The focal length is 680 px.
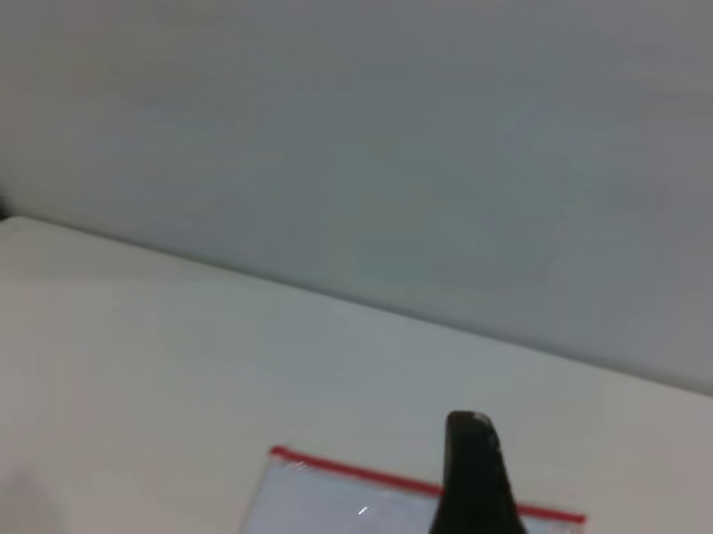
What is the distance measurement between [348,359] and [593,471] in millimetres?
285

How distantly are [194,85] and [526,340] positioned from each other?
0.477m

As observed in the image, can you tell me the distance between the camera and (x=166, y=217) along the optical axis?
89.2cm

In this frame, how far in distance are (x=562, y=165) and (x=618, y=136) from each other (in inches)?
2.21

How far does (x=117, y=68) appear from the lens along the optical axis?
74.0cm

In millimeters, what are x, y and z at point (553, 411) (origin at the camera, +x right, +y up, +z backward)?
(214, -147, -721)

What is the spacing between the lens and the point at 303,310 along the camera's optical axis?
853 millimetres

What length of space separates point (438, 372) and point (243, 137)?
1.118ft

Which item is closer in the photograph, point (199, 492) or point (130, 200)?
point (199, 492)

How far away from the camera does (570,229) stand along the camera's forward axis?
67.5 centimetres

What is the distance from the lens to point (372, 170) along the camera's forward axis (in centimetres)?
70.8

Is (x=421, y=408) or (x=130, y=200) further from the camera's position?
(x=130, y=200)

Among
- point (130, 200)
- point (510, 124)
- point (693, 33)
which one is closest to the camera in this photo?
point (693, 33)

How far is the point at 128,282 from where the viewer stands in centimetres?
91.7

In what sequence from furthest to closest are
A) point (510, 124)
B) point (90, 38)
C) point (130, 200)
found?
point (130, 200) → point (90, 38) → point (510, 124)

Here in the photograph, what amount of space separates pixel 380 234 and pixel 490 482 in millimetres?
674

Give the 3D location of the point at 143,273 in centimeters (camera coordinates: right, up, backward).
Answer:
(-28.2, 0.0, -92.6)

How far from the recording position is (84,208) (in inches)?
37.42

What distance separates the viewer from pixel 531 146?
62.5cm

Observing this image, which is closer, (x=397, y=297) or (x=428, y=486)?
(x=428, y=486)

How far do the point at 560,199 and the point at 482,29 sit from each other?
184mm

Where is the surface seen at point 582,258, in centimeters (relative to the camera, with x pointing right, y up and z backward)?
(23.6, 1.4, -69.5)

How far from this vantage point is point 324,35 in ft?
2.033
